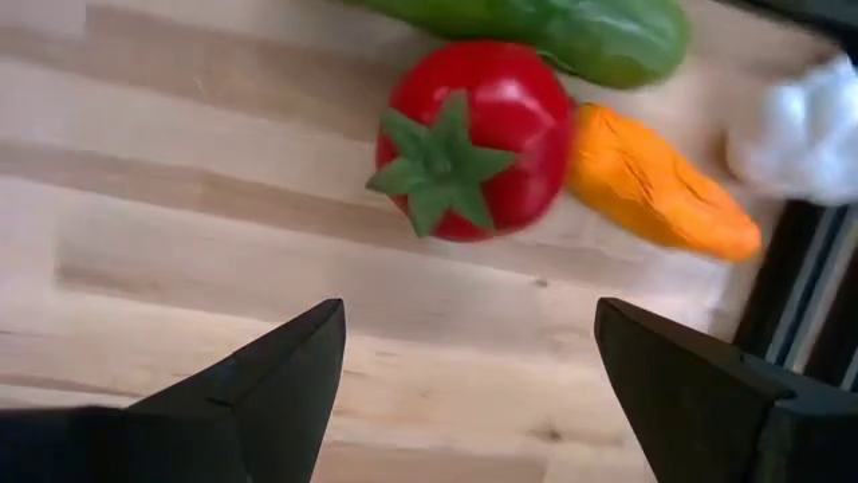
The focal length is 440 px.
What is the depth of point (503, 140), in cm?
12.9
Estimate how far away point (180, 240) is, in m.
0.18
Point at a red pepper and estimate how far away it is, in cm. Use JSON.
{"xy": [464, 134], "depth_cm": 12.7}
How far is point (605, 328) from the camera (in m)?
0.10
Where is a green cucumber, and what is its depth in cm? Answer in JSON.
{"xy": [563, 27], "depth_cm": 15.4}
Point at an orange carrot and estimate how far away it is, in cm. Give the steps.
Location: (657, 188)
Edge pixels: (638, 235), (683, 156)
Span in pixels = sqrt((683 - 638)^2 + (235 - 156)^2) = 91 px
Physical span: about 3.8 cm
Distance from the camera = focal length * physical span / span in pixels = 440 * 3.8 / 91 = 18.4 cm
